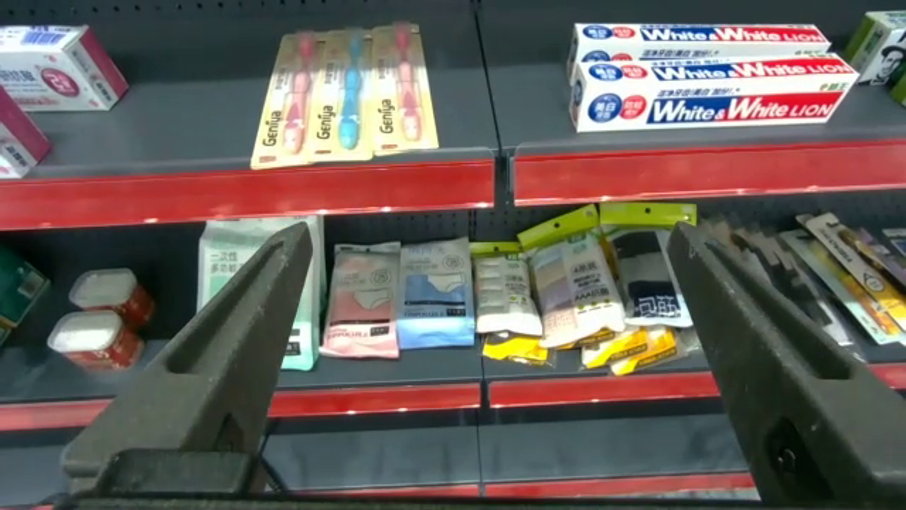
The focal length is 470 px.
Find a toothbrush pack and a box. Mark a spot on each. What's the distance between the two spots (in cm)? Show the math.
Toothbrush pack: pixel (404, 126), depth ≈ 38.2 cm
Box: pixel (766, 91), depth ≈ 36.2 cm
Gap in the image plane ≈ 28.6 cm
Depth gap = 38.2 - 36.2 = 2.0 cm
Straight-line distance = sqrt(gap in the image plane^2 + depth gap^2) = sqrt(28.6^2 + 2.0^2) = 28.7 cm
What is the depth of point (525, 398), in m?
0.689
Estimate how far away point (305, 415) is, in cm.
69.4
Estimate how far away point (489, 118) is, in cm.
39.1
